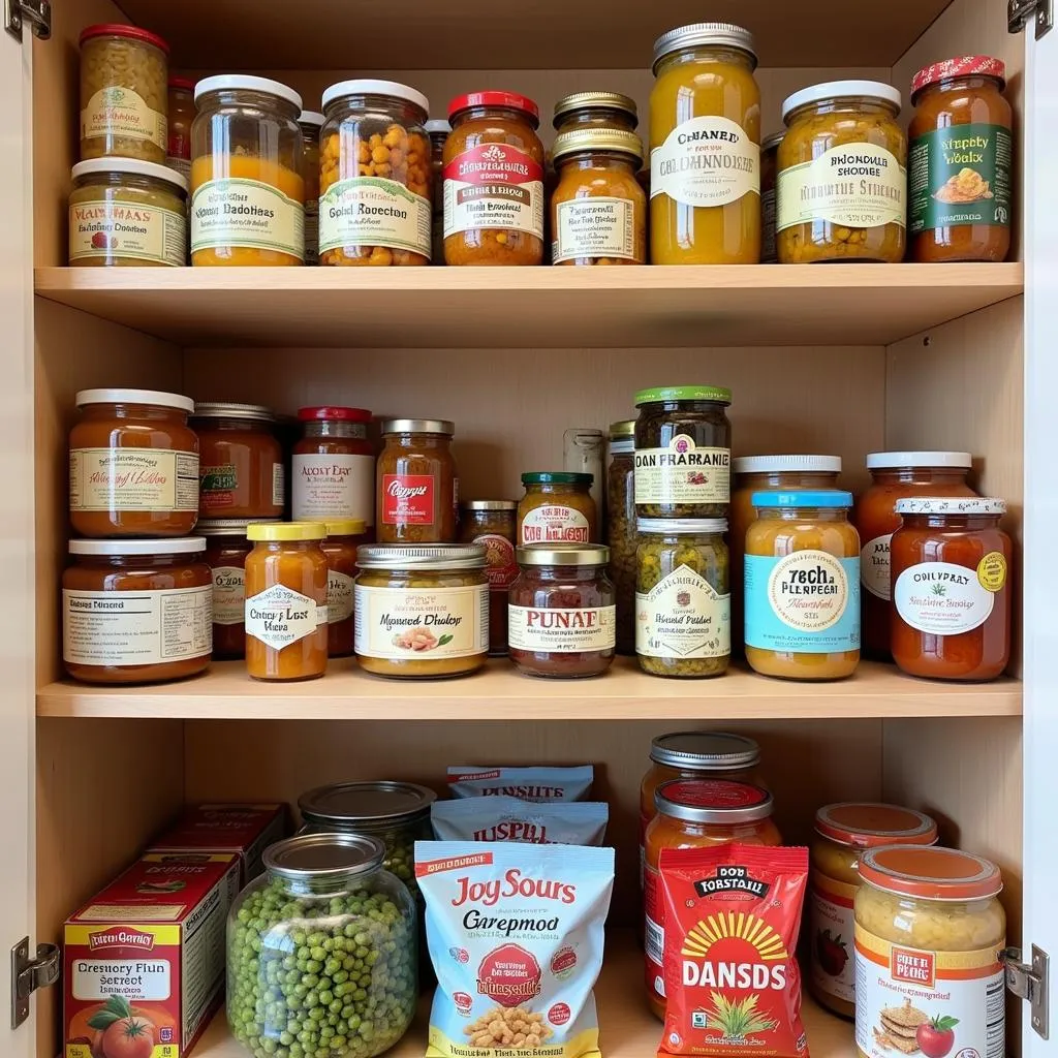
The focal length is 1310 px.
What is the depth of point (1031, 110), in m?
0.92
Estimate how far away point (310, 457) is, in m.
1.07
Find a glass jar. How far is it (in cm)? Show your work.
Location: (706, 147)
Edges: (704, 263), (706, 23)
Span in the image = √((706 - 704)² + (263 - 23)²) = 240 px
Physical span ≈ 17.5 cm
Distance = focal length × physical span / span in the image = 1310 × 17.5 / 240 = 95.5 cm
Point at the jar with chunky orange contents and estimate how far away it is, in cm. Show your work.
Location: (696, 830)
Edges: (650, 1005), (728, 781)
Span in the image = √((728 - 650)² + (1005 - 781)²) = 237 px
Physical span ≈ 18.3 cm
Distance = focal length × physical span / span in the image = 1310 × 18.3 / 237 = 101.2 cm
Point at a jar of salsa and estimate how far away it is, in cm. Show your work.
Location: (951, 589)
Edges: (948, 498), (955, 678)
Span in the image = √((955 - 948)² + (678 - 498)²) = 180 px
Physical span ≈ 12.8 cm
Distance = focal length × physical span / span in the image = 1310 × 12.8 / 180 = 93.2 cm
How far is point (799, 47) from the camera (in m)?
1.11
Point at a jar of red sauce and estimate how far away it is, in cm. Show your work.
Location: (884, 522)
Edges: (862, 649), (921, 452)
Span in the image = √((921 - 862)² + (649 - 452)²) = 206 px
Physical span ≈ 16.0 cm
Distance = focal length × physical span / span in the image = 1310 × 16.0 / 206 = 101.7 cm
